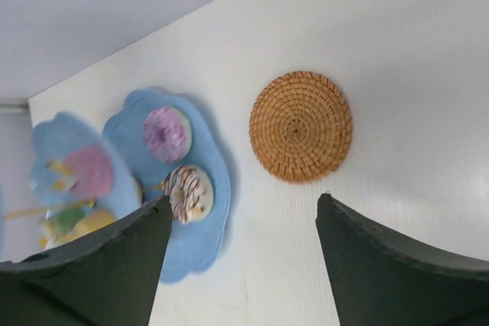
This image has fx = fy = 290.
Suppose you stand behind the camera facing the same way. Which shoulder, right or left, is the purple donut at (166,129) closer to?
left

Which side of the frame should the arm head for if it wants to avoid the purple donut at (166,129): left or right?
right

If each object's y is its pixel distance from the top edge of the image, which is farther from zero, the white chocolate-drizzled donut at (189,189) or the purple donut at (166,129)?
the white chocolate-drizzled donut

